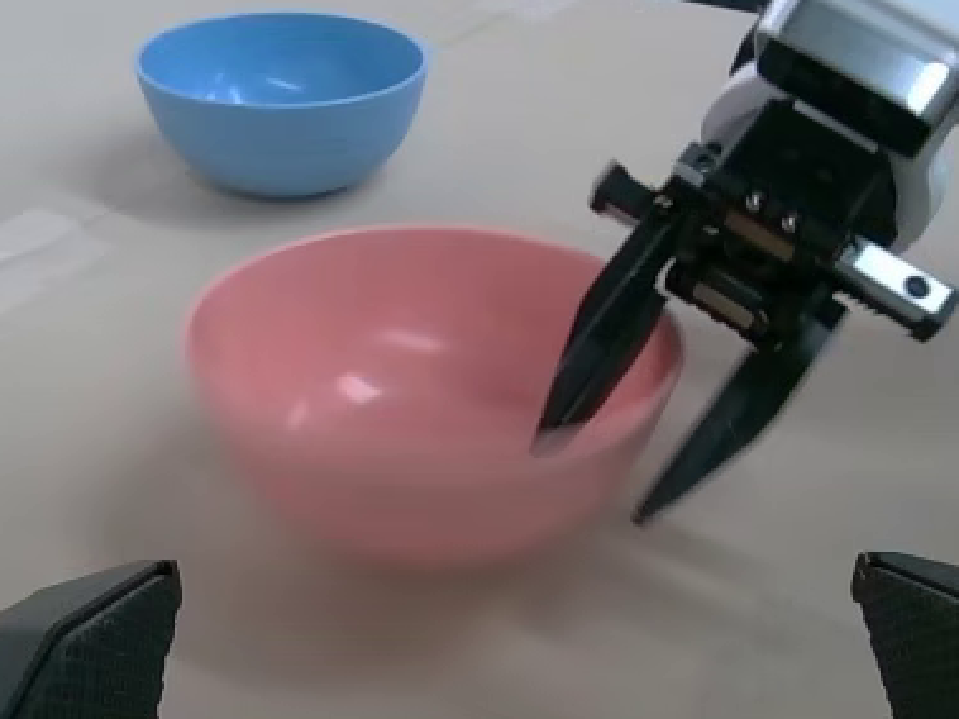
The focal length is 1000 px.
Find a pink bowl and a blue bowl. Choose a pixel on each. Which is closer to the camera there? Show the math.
Pink bowl: at (373, 365), depth ~ 32.2 cm
Blue bowl: at (266, 125), depth ~ 40.6 cm
Comparison: 32.2 < 40.6
Closer to the camera: pink bowl
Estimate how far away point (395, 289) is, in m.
0.321
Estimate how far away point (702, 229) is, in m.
0.254
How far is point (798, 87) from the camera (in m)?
0.228
